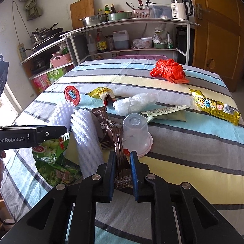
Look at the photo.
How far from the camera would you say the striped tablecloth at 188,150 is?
around 5.2 in
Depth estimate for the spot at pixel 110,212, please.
around 3.8 in
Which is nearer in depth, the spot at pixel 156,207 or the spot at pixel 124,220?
the spot at pixel 156,207
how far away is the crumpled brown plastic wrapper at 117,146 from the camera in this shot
around 4.7 in
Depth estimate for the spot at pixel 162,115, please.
around 6.7 in
